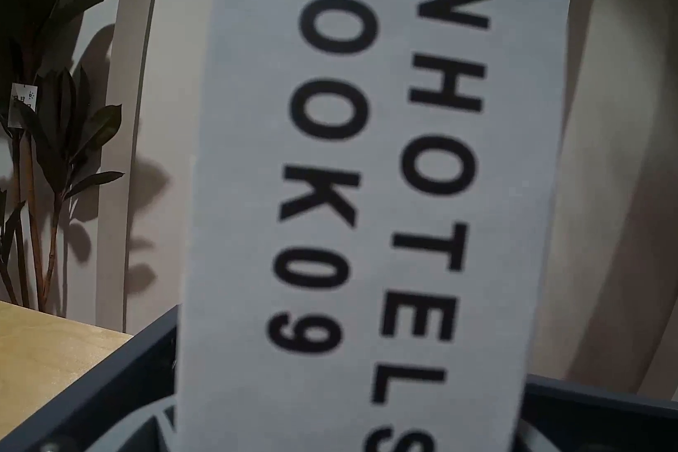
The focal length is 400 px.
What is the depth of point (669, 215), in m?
1.272
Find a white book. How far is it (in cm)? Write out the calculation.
Pixel: (372, 205)
Edges: (189, 252), (539, 287)
Apparent size = sqrt((539 - 189)^2 + (287 - 252)^2) = 352 px
Real size: about 4.8 cm
Distance from the camera = focal length * real size / apparent size = 400 * 4.8 / 352 = 5.5 cm
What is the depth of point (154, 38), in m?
1.282
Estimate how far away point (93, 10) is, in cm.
108.6
